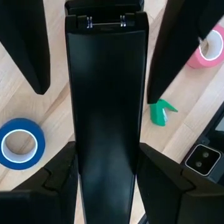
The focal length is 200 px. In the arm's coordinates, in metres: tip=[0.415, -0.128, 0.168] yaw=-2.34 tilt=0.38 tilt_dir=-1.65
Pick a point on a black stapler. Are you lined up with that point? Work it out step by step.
Black stapler: pixel (103, 93)
Where the gripper would land: (105, 149)
Offset right in the image: about -0.012 m
Offset up in the image: about 0.030 m
Image right, in the arm's axes = (cos(yaw), sin(yaw)) = (cos(-2.34), sin(-2.34)) = (-0.696, -0.718)
Image up, in the arm's axes = (-sin(yaw), cos(yaw)) = (0.718, -0.696)
Move = offset right * image right + offset up * image up = -0.012 * (-0.696, -0.718) + 0.030 * (0.718, -0.696) = (0.030, -0.012) m
Goal = tip + move = (0.415, -0.128) + (0.030, -0.012) = (0.445, -0.140) m
Distance to move = sqrt(0.030^2 + (-0.012)^2) = 0.032 m
Lined up (within 0.02 m)? 0.032 >= 0.02, so no
